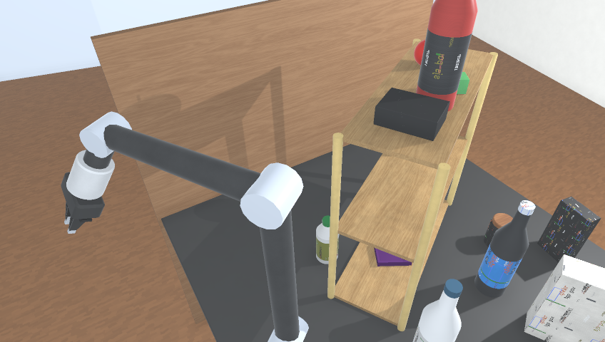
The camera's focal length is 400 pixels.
the bottle seen at <504, 253> distance from viewpoint: 37.0 inches
sensor-to-box seen at <568, 229> distance: 41.9 inches
the spot at pixel <359, 297> depth: 41.0 inches
the spot at pixel <568, 332> compared to the spot at pixel <568, 219>, nearer: the spot at pixel <568, 332>
